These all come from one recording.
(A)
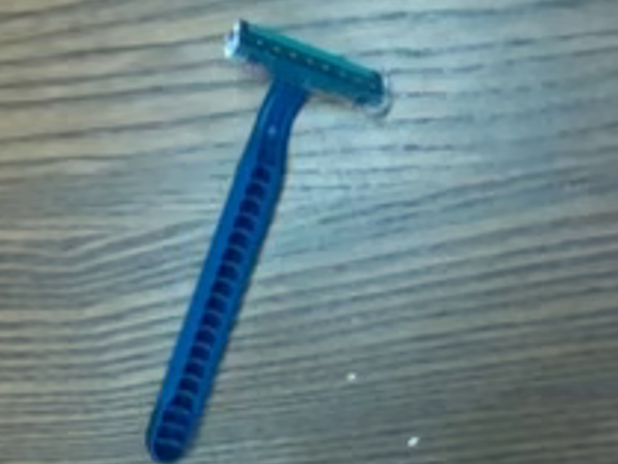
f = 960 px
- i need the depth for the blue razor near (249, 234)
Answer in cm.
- 25.3 centimetres
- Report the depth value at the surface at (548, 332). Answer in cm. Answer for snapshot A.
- 24.9 centimetres
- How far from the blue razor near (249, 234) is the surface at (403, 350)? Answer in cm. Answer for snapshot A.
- 4.9 centimetres
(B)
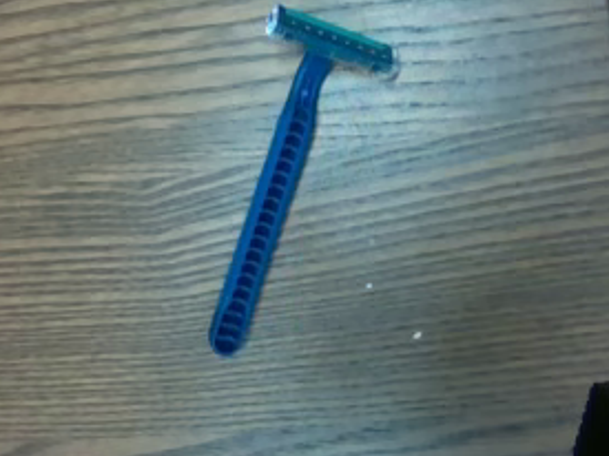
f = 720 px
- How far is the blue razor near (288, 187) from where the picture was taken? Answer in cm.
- 24.1 centimetres
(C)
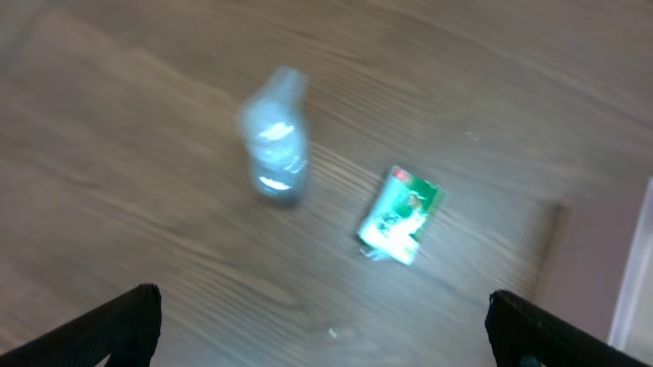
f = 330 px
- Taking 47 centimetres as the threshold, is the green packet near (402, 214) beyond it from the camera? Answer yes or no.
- No
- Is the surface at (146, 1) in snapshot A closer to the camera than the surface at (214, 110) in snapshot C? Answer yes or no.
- Yes
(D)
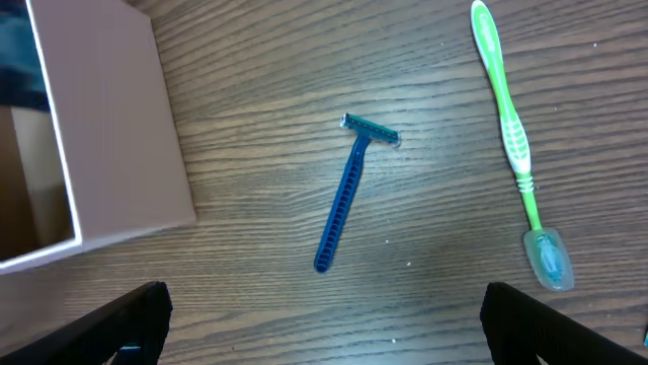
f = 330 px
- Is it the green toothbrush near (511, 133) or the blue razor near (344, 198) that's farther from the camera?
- The blue razor
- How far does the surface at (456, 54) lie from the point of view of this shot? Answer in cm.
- 22.6 centimetres
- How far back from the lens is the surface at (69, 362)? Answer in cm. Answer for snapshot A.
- 26.3 centimetres
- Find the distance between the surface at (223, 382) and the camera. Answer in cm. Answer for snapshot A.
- 25.8 centimetres
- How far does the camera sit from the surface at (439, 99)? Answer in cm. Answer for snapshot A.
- 25.2 centimetres
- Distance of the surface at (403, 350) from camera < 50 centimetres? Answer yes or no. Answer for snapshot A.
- Yes
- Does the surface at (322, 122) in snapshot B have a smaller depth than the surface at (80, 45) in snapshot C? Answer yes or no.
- Yes
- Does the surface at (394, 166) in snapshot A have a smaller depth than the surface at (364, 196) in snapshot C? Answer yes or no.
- Yes
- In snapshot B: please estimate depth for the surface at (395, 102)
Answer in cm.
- 23.6 centimetres
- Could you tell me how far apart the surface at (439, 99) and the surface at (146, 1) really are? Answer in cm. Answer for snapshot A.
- 8.3 centimetres
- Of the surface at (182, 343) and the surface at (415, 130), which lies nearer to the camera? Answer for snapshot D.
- The surface at (415, 130)
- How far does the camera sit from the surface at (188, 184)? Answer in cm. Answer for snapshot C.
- 37.5 centimetres
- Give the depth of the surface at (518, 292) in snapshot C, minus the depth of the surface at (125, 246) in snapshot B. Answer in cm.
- 9.7 centimetres
